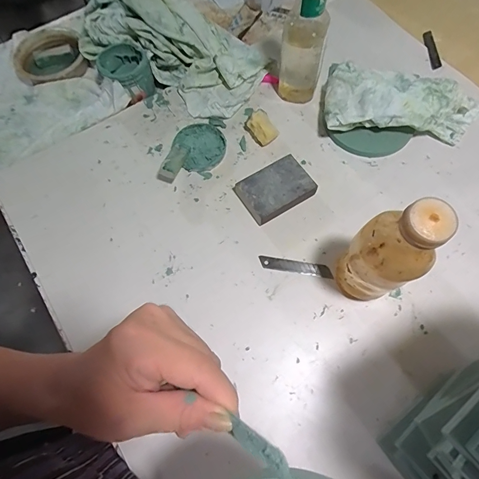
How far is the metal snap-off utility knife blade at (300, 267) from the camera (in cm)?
48.1
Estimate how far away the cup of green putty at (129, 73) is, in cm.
57.5
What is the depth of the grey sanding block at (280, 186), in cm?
51.0
